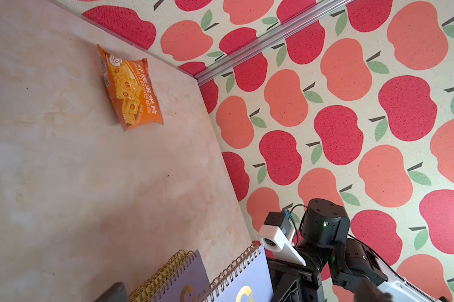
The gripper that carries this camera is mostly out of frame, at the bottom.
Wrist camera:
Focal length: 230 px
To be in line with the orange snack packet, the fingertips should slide 0.181 m to the left.
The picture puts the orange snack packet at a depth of 0.399 m.
